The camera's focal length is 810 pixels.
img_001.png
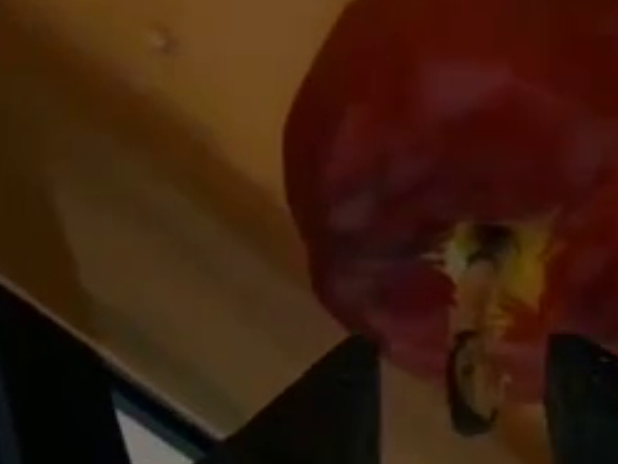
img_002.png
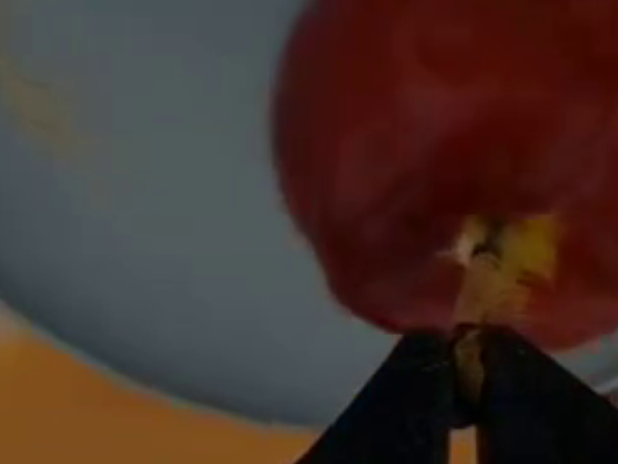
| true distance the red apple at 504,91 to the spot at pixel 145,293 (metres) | 0.125 |
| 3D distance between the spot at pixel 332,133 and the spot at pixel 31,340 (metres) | 0.137 |
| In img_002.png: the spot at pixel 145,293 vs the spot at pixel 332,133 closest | spot at pixel 332,133 |
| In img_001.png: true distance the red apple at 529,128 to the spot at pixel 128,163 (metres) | 0.114 |
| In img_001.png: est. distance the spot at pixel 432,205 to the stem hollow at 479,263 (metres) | 0.010 |
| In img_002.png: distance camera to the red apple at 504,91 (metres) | 0.105 |
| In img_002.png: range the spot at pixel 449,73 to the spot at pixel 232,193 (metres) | 0.102 |
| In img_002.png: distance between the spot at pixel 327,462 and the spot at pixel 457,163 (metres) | 0.051 |
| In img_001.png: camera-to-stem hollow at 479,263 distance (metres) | 0.109 |
